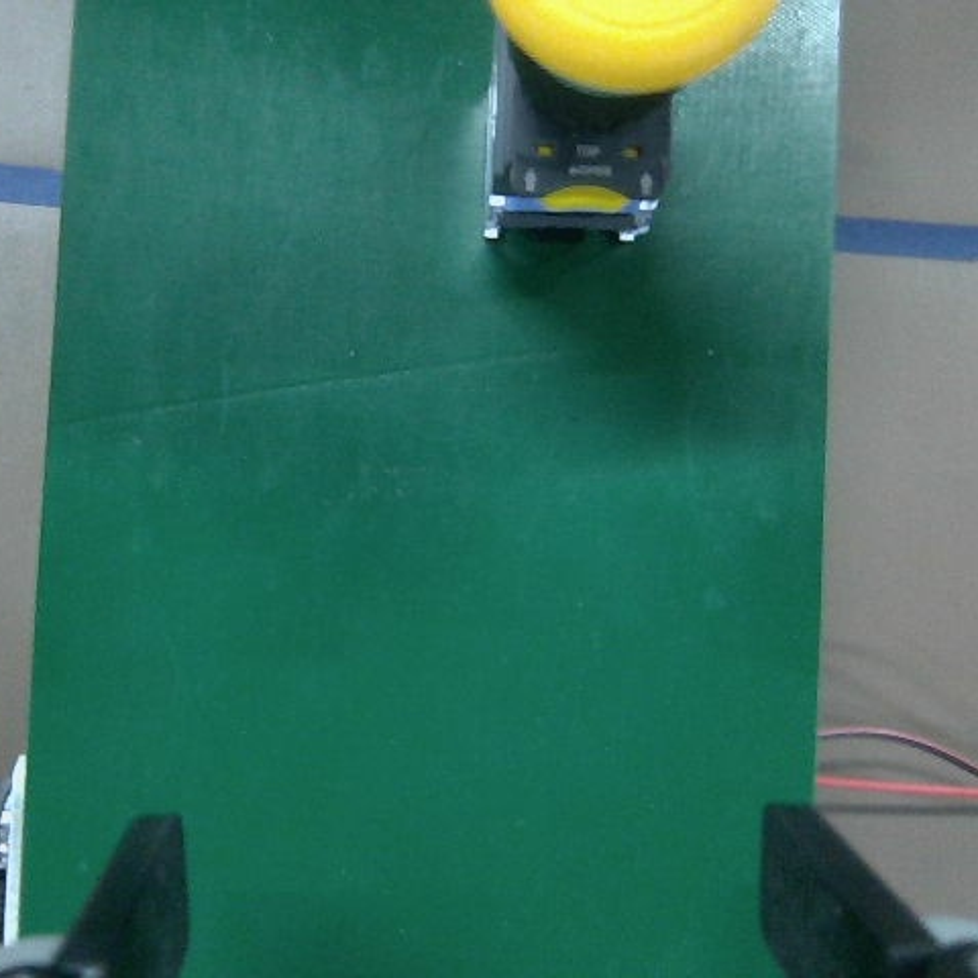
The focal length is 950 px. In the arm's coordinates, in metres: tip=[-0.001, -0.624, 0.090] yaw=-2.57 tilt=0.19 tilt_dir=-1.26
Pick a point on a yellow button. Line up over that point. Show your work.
Yellow button: pixel (595, 80)
Spot straight below the gripper: (456, 803)
Offset right in the image ≈ 0.015 m
Offset up in the image ≈ 0.107 m
Image right, in the arm's axes = (cos(yaw), sin(yaw)) = (cos(-2.57), sin(-2.57)) = (-0.841, -0.541)
Image up, in the arm's axes = (-sin(yaw), cos(yaw)) = (0.541, -0.841)
Move = offset right × image right + offset up × image up = 0.015 × (-0.841, -0.541) + 0.107 × (0.541, -0.841) = (0.045, -0.098) m
New position = tip + move = (-0.001, -0.624) + (0.045, -0.098) = (0.044, -0.722) m
Distance to move = √(0.045² + (-0.098)²) = 0.108 m
Lined up to begin with (within 0.02 m)? 0.108 ≥ 0.02, so no
